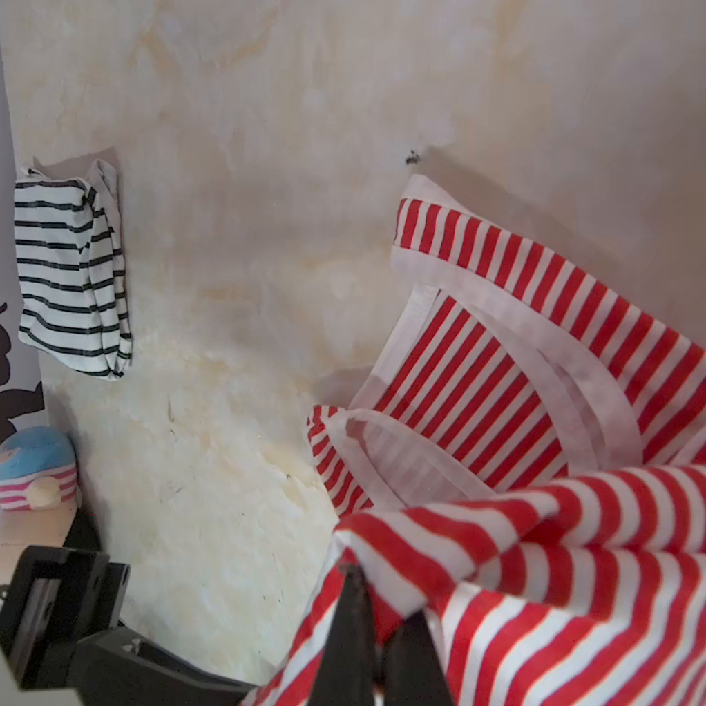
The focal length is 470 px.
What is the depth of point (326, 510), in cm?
29.5
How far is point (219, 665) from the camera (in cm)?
39.8
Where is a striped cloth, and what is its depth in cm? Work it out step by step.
Position in the image: (67, 214)
Edges: (60, 180), (78, 371)
Size in the image = sqrt((78 - 60)**2 + (371 - 180)**2) = 192 px
True size ~ 15.7 cm
Depth = focal length * true size / size in the image = 470 * 15.7 / 192 = 38.4 cm
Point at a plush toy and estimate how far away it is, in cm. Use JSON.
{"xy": [34, 473], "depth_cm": 47.6}
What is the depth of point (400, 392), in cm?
24.3
